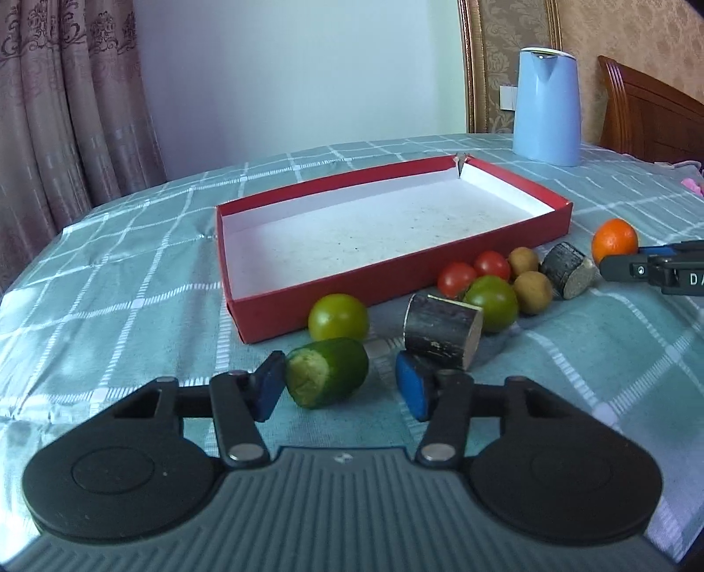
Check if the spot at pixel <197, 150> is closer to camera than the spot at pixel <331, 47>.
No
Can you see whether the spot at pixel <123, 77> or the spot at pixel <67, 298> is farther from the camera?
The spot at pixel <123, 77>
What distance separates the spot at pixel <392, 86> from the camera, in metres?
1.032 metres
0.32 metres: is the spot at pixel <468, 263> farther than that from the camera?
No
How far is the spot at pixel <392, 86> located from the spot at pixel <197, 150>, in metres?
0.801 metres
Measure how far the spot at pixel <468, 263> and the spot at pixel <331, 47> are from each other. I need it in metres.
1.102 metres
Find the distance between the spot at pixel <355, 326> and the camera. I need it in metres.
0.169 metres
